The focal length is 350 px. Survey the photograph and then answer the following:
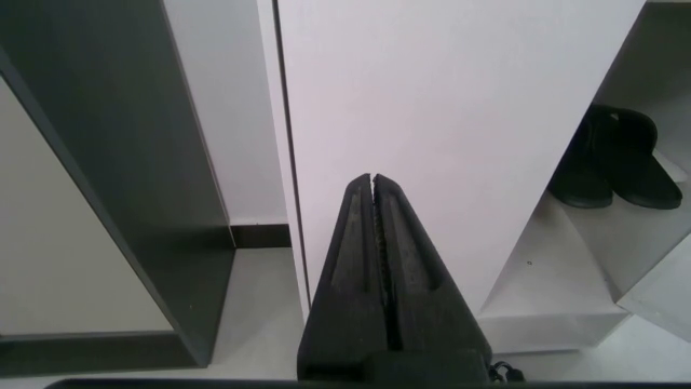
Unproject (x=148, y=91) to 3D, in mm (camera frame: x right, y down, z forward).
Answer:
(-212, -116, 378)

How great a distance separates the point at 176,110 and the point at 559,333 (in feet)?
2.01

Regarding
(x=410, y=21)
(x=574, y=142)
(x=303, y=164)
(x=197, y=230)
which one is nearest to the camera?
(x=410, y=21)

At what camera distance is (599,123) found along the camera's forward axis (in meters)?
0.42

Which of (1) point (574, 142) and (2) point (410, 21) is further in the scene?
(1) point (574, 142)

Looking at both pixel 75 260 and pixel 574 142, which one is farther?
pixel 574 142

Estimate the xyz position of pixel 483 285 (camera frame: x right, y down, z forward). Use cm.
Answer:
(16.1, 10.2, 41.1)

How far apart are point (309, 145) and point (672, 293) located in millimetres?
472

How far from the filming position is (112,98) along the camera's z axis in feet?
1.03

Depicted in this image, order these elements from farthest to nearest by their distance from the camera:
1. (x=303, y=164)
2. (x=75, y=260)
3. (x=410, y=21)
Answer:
(x=75, y=260)
(x=303, y=164)
(x=410, y=21)

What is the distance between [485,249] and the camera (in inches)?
14.38

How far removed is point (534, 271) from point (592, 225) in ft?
0.39

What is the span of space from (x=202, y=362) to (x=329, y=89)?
0.46 metres

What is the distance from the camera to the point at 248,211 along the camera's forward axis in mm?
641

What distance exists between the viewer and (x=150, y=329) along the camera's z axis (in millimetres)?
437

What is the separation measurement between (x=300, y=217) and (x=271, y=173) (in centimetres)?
29.5

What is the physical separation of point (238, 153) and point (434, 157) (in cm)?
37.3

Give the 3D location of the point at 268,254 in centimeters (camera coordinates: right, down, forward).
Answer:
(-15.0, 10.8, 68.9)

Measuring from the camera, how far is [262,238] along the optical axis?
0.68 metres

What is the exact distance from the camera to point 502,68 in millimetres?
234

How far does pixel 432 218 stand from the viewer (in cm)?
32.8

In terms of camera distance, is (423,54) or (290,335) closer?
(423,54)

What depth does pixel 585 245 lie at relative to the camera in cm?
54.0
